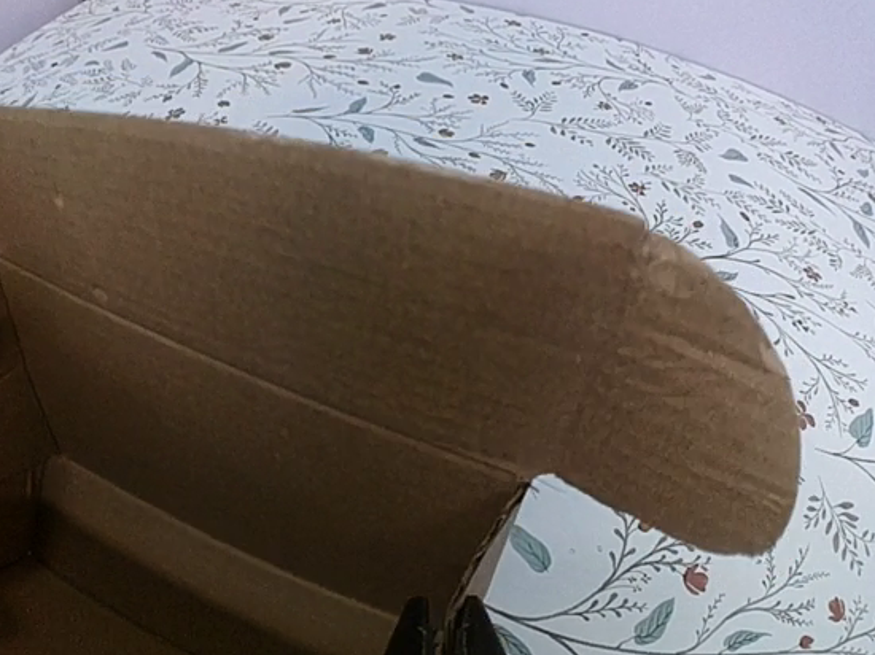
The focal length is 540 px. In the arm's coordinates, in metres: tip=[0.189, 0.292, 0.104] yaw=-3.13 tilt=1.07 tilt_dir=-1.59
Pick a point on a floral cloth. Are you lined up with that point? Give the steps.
Floral cloth: pixel (626, 623)
Going straight down, the gripper lands at: (426, 651)
Error right in the image ≈ 0.077 m
Error up in the image ≈ 0.006 m
Image right, in the arm's axes = (cos(yaw), sin(yaw)) = (cos(-3.13), sin(-3.13)) = (-1.000, -0.012)
Image up, in the arm's axes = (-sin(yaw), cos(yaw)) = (0.012, -1.000)
Move = error right · image right + error up · image up = 0.077 · (-1.000, -0.012) + 0.006 · (0.012, -1.000) = (-0.077, -0.007) m
Goal = tip + move = (0.189, 0.292) + (-0.077, -0.007) = (0.112, 0.285) m
Length of the move = √((-0.077)² + (-0.007)²) = 0.077 m
Lined up (within 0.02 m)? 0.077 ≥ 0.02, so no
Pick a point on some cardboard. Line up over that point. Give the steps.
Cardboard: pixel (290, 369)
Going straight down, the gripper lands at: (426, 651)
Error right in the image ≈ -0.031 m
Error up in the image ≈ 0.048 m
Image right, in the arm's axes = (cos(yaw), sin(yaw)) = (cos(-3.13), sin(-3.13)) = (-1.000, -0.012)
Image up, in the arm's axes = (-sin(yaw), cos(yaw)) = (0.012, -1.000)
Move = error right · image right + error up · image up = -0.031 · (-1.000, -0.012) + 0.048 · (0.012, -1.000) = (0.032, -0.048) m
Goal = tip + move = (0.189, 0.292) + (0.032, -0.048) = (0.221, 0.244) m
Length of the move = √(0.032² + (-0.048)²) = 0.058 m
Lined up before the move (within 0.02 m)? 0.058 ≥ 0.02, so no
